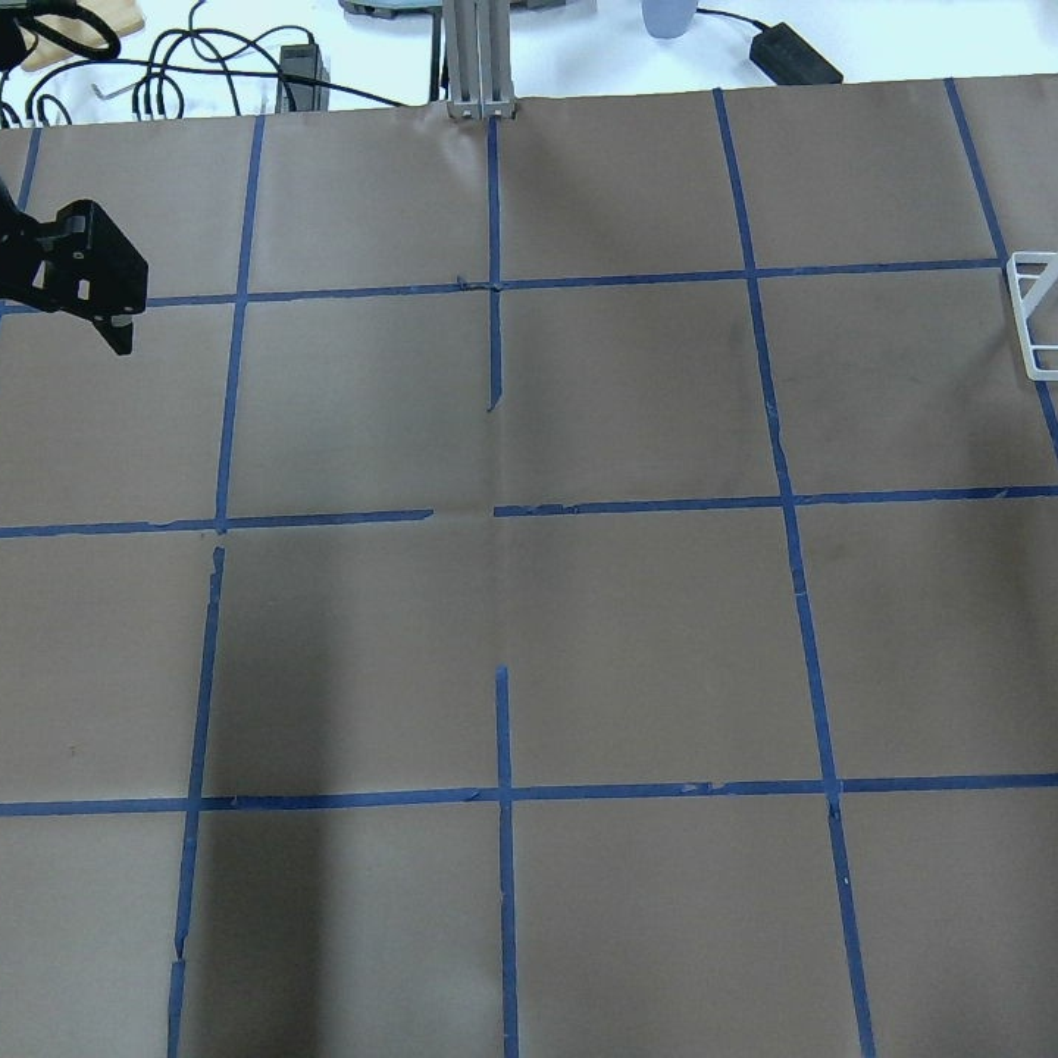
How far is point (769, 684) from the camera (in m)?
0.810
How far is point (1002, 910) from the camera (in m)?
0.738
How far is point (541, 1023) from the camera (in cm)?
71.7
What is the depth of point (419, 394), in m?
0.940
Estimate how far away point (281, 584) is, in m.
0.868
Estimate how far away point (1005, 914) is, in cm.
73.5
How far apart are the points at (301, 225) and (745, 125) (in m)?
0.462
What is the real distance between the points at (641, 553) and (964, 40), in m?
0.786
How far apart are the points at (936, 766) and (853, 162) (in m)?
0.601
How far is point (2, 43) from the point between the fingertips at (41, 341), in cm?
16.1
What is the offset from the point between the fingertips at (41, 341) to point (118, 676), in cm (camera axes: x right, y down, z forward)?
-5.4, 22.4, 27.5
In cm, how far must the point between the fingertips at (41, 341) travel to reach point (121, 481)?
36.4
